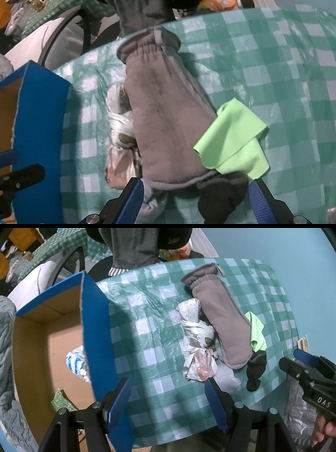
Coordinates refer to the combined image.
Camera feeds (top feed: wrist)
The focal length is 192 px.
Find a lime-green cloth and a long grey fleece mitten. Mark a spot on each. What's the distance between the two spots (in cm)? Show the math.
Lime-green cloth: pixel (231, 138), depth ≈ 21.9 cm
Long grey fleece mitten: pixel (167, 125), depth ≈ 21.3 cm
Difference in the image plane ≈ 7.5 cm
Depth difference = 21.9 - 21.3 = 0.6 cm
Total distance = √(difference in the image plane² + depth difference²) = √(7.5² + 0.6²) = 7.5 cm
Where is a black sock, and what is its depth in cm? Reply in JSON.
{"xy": [219, 206], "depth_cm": 19.3}
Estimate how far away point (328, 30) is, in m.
0.235
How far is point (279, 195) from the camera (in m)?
0.214
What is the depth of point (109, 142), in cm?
25.7
